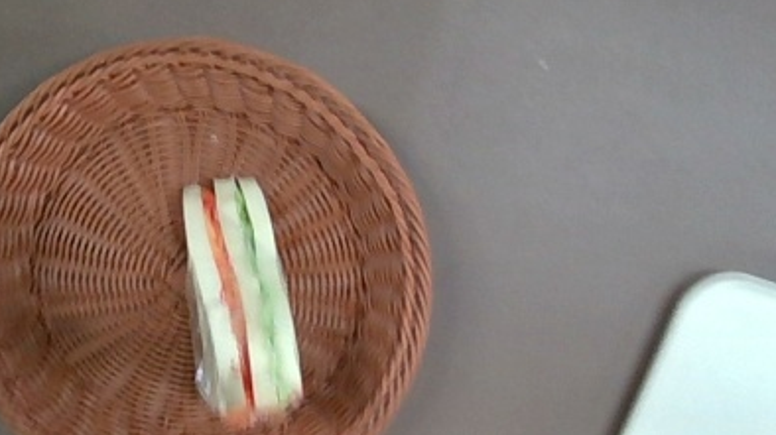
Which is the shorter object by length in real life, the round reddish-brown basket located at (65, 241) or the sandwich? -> sandwich
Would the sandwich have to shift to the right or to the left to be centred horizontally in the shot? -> right
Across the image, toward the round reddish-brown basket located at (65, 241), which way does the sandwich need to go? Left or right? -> left
